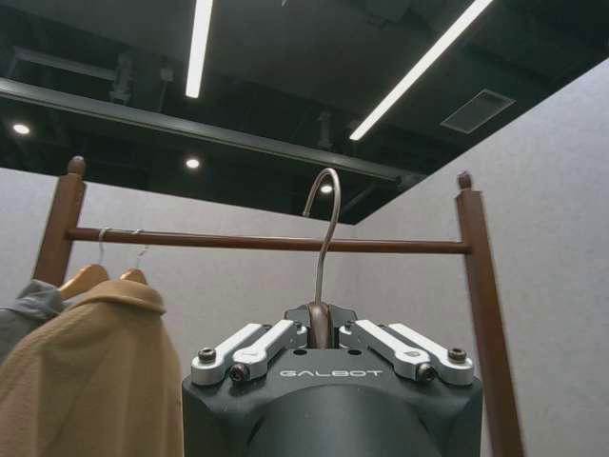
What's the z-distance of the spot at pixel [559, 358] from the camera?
Approximately 1209 mm.
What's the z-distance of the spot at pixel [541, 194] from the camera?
Approximately 1353 mm.
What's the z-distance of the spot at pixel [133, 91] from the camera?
Approximately 4121 mm.
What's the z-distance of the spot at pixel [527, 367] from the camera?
Approximately 1304 mm.
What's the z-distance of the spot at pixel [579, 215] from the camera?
Approximately 1220 mm.
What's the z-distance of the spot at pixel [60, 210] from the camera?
Approximately 647 mm.
